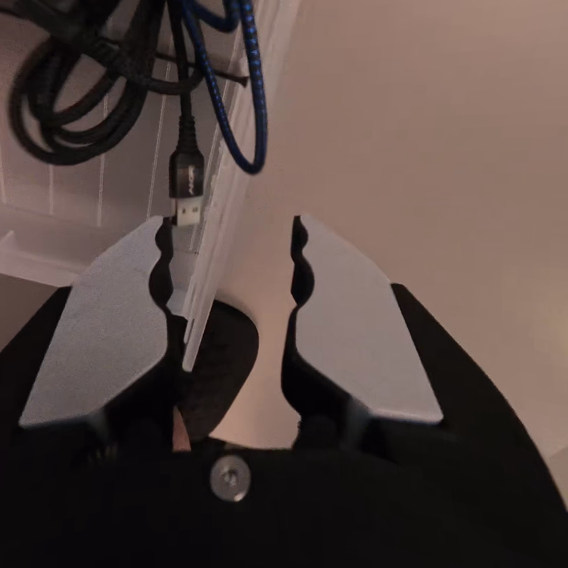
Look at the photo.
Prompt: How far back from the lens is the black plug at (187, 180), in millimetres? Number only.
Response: 140

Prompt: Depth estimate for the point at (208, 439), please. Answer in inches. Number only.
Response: 16.4

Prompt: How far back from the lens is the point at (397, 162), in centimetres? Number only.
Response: 21.6

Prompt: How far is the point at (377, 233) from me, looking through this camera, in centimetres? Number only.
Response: 24.6

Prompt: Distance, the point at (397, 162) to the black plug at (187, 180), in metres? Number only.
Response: 0.138

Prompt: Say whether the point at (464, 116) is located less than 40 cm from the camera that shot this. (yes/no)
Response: Yes

